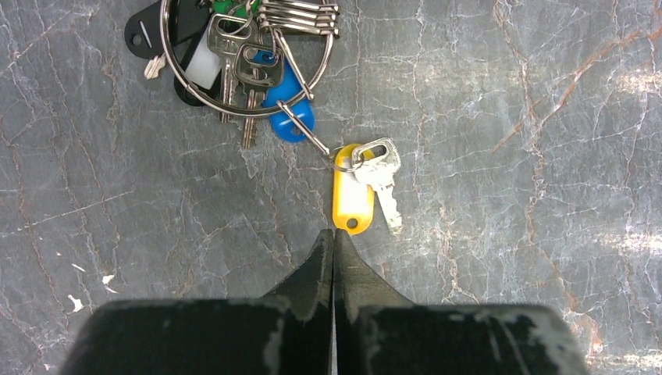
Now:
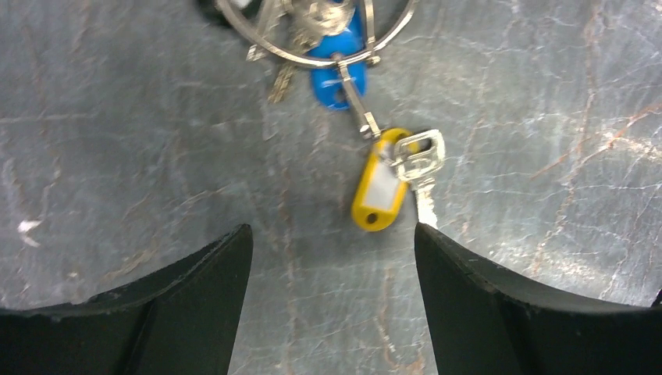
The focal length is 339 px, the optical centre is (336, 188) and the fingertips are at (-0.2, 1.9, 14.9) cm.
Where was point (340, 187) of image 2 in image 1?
[318, 202]
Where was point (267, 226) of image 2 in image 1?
[270, 246]
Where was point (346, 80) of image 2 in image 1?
[292, 118]
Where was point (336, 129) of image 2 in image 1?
[302, 156]
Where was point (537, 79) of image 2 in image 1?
[463, 67]
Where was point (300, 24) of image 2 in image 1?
[249, 87]
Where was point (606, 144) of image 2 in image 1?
[558, 103]
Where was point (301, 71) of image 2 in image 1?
[262, 120]
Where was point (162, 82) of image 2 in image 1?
[170, 156]
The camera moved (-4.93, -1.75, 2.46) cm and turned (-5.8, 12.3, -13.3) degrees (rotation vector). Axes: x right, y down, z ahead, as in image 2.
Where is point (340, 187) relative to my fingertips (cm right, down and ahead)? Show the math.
Match in image 1: (318, 202)
Lens distortion: small
With the camera's turn undone = (318, 202) rotated by (5.8, -12.3, 13.3) degrees = (245, 154)
Shift in x = 245 − 340 = -95 px
Pixels from centre = 245 − 336 = -91 px
Depth = (focal length × move right − pixels from centre × move ahead) / shift = (339 × (-4.93) − (-91) × 2.46) / (-95) = (-1671.27 − (-223.86)) / (-95) = -1447.41 / (-95) = 15.2 cm
Right of the camera = (x − centre x) × depth / focal length = (340 − 336) × 15.2 / 339 = 0.2 cm
Down from the camera = (y − centre y) × depth / focal length = (187 − 188) × 15.2 / 339 = 0.0 cm
From the fingertips = (right, down, depth) − fingertips = (0.2, 0.0, 15.2) − (-0.2, 1.9, 14.9) = (0.4, -1.9, 0.3) cm
Would the fingertips close on that exact spot? no
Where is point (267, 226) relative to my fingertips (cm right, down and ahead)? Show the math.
Match in image 1: (270, 246)
Lens distortion: small
With the camera's turn undone = (270, 246) rotated by (5.8, -12.3, 13.3) degrees = (183, 188)
Shift in x = 183 − 267 = -84 px
Pixels from centre = 183 − 336 = -153 px
Depth = (focal length × move right − pixels from centre × move ahead) / shift = (339 × (-4.93) − (-153) × 2.46) / (-84) = (-1671.27 − (-376.38)) / (-84) = -1294.89 / (-84) = 15.4 cm
Right of the camera = (x − centre x) × depth / focal length = (267 − 336) × 15.4 / 339 = -3.1 cm
Down from the camera = (y − centre y) × depth / focal length = (226 − 188) × 15.4 / 339 = 1.7 cm
From the fingertips = (right, down, depth) − fingertips = (-3.1, 1.7, 15.4) − (-0.2, 1.9, 14.9) = (-2.9, -0.2, 0.5) cm
Would the fingertips close on that exact spot? maybe
